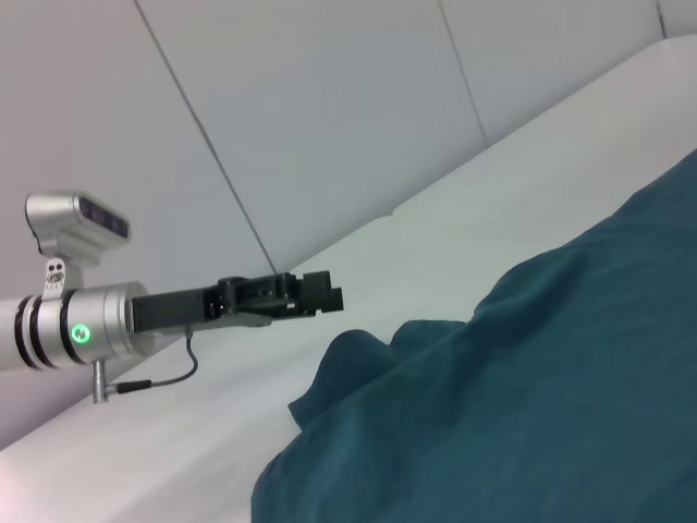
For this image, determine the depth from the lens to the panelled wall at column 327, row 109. Approximately 0.887 metres.
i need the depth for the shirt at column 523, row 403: The shirt at column 523, row 403 sits about 0.446 metres away.
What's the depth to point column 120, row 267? Approximately 0.817 metres.
